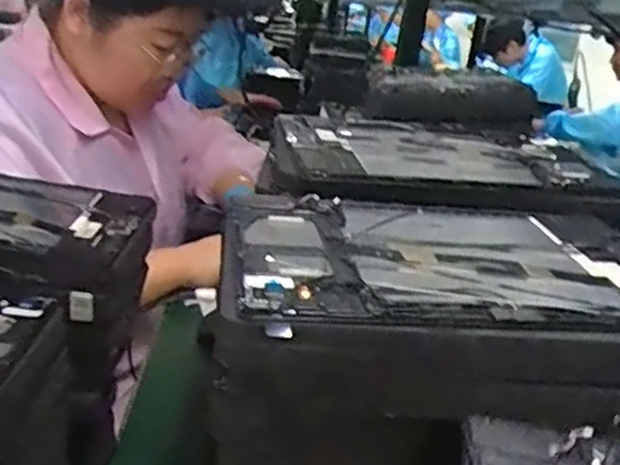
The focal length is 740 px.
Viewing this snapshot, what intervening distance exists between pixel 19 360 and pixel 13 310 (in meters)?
0.069

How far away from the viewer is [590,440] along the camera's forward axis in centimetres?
31.7

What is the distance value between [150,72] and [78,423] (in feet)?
1.593

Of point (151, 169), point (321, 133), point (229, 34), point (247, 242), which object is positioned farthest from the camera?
point (229, 34)

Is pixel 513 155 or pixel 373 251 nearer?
pixel 373 251

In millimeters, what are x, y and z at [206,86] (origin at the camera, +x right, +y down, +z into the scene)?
(-289, -409, 2090)

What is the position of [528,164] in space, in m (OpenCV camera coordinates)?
(0.166, -0.052, 0.561)

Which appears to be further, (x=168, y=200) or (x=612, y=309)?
(x=168, y=200)

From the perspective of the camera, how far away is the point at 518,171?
545 mm

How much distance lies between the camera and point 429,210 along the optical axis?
0.479m

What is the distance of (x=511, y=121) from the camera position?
71.4 centimetres

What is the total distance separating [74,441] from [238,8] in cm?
156.8

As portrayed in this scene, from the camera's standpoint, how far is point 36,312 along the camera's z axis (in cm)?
49.0

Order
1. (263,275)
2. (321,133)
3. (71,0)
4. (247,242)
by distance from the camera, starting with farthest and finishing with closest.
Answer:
(71,0), (321,133), (247,242), (263,275)

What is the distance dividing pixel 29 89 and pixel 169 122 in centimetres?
26.9

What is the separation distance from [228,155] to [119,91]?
33.0 cm

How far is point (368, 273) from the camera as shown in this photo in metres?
0.370

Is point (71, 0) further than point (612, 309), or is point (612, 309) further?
point (71, 0)

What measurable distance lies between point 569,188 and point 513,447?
0.264 m

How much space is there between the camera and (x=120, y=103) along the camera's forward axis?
97.3 cm

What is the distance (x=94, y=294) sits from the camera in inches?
21.28

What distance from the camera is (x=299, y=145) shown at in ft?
1.770

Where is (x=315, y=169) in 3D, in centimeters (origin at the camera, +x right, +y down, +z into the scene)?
(0.4, -4.2, 49.6)
